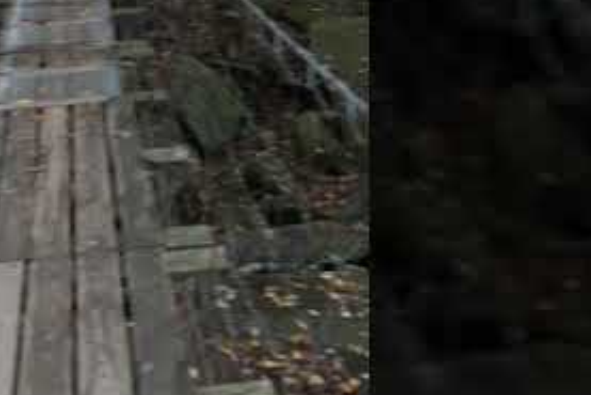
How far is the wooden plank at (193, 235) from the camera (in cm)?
236.3
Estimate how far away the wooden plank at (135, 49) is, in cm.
374.0
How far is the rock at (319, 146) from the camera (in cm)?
478.9
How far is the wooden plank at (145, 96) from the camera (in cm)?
332.6
